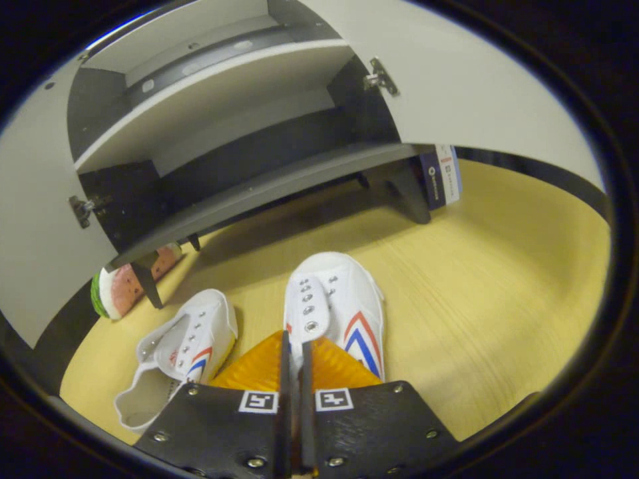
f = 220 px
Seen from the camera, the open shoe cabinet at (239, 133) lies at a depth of 415 mm.
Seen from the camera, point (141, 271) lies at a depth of 245 mm.
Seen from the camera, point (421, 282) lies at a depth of 193 mm.
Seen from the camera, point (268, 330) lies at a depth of 191 mm.
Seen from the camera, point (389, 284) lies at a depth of 206 mm.
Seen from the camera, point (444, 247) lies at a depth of 223 mm.
